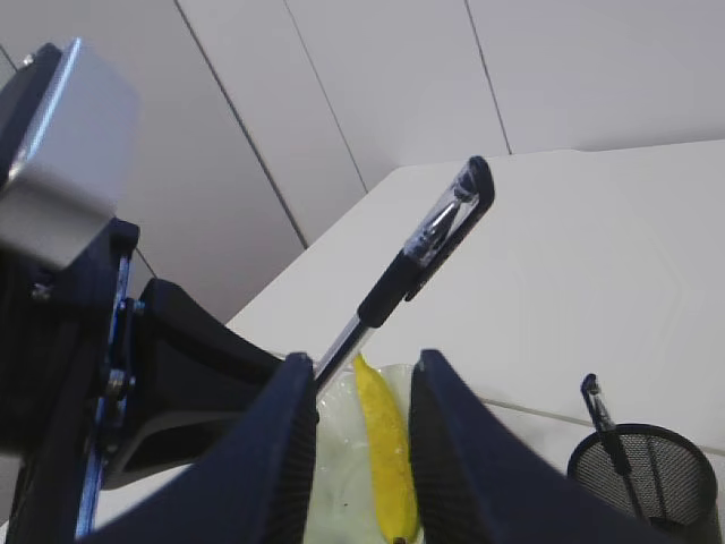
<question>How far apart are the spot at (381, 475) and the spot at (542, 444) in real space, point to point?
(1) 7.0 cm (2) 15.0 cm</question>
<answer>(2) 15.0 cm</answer>
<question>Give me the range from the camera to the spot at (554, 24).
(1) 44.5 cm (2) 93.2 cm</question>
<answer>(2) 93.2 cm</answer>
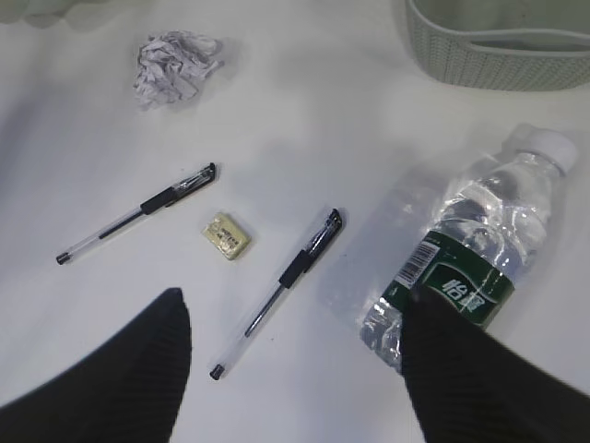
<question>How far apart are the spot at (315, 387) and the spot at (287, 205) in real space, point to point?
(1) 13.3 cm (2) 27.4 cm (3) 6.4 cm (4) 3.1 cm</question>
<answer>(1) 13.3 cm</answer>
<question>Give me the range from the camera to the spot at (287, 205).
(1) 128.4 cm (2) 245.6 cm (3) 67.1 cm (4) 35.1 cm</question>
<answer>(4) 35.1 cm</answer>
